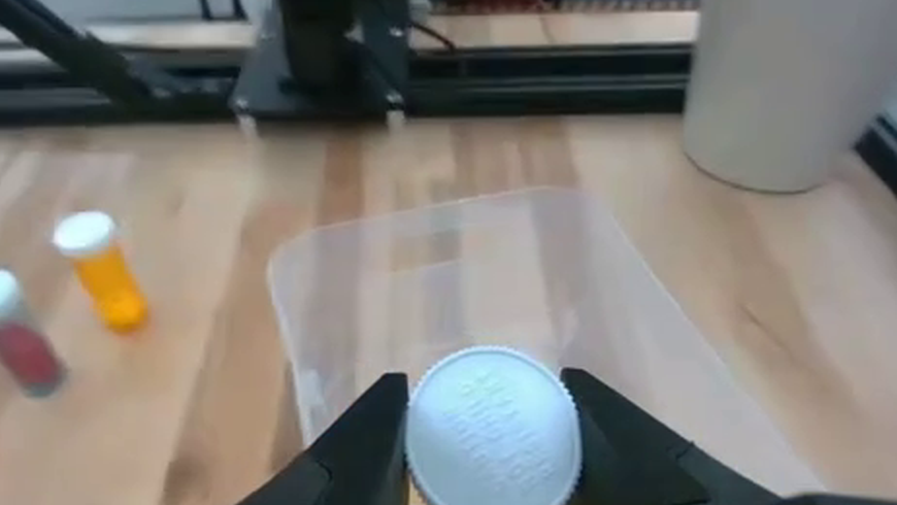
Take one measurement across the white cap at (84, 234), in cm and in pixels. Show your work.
True span ~ 2.8 cm
Edges: (55, 234), (113, 234)
Span in the image = 113 - 55 = 58 px
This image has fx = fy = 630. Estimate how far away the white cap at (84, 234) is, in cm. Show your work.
Distance from the camera = focal length * true span / span in the image = 630 * 2.8 / 58 = 30.4 cm
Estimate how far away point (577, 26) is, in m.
0.569
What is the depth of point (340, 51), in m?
0.436
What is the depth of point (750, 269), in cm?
34.9
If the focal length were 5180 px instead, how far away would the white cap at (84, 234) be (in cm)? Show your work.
Distance from the camera = focal length * true span / span in the image = 5180 * 2.8 / 58 = 250.1 cm
